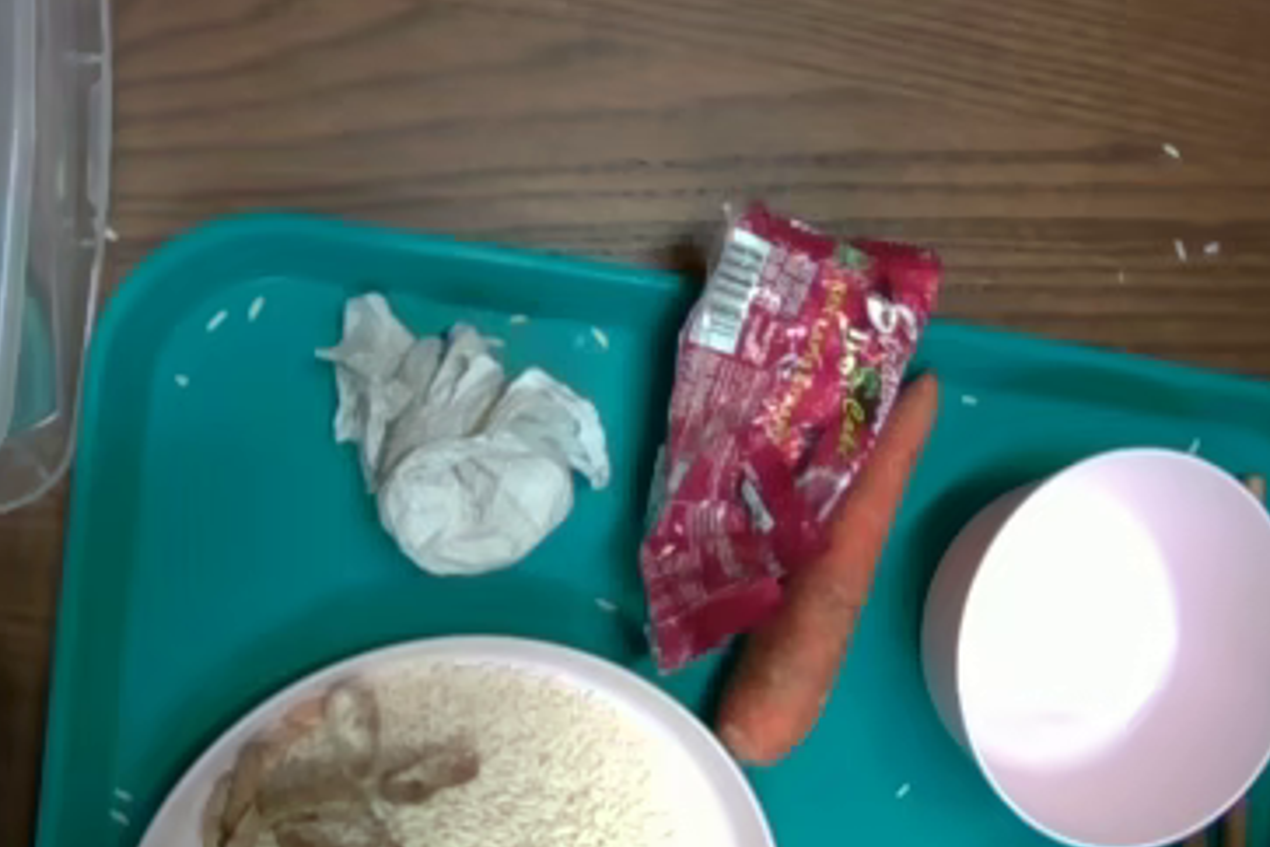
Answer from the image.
If the white tissue and the red crinkled snack wrapper got mixed up and traded places, where would the red crinkled snack wrapper sit relative to the white tissue afterward, left or right?
left
Suppose the red crinkled snack wrapper is pushed on its right side, camera view. Does it slide toward the white tissue?
yes
If the gripper ignored the item closer to the image's top edge, which of the red crinkled snack wrapper or the white tissue would it pick?
the white tissue
